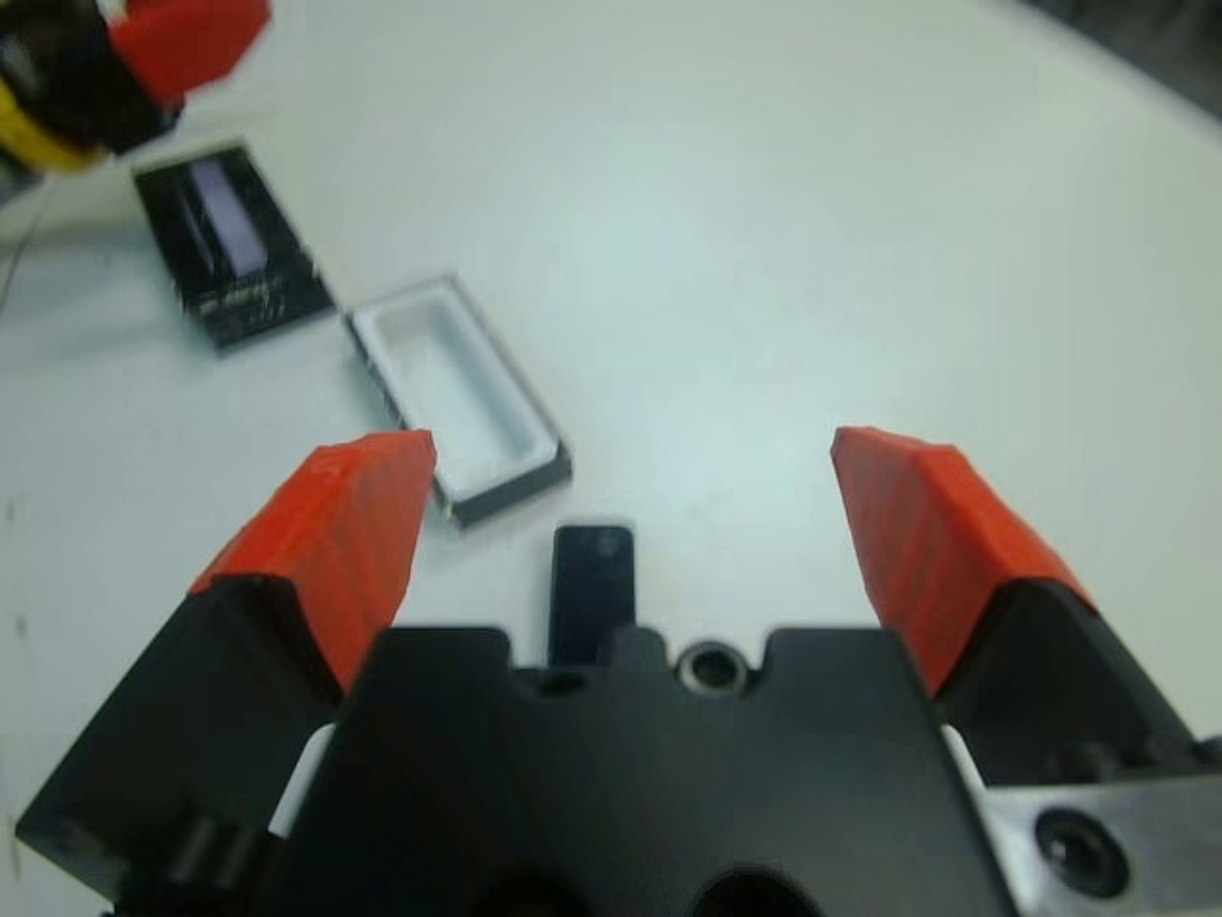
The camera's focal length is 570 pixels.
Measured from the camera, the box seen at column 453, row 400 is 0.232 m away.
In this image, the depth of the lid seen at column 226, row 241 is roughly 0.237 m.
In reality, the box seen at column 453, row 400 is 0.046 m wide.
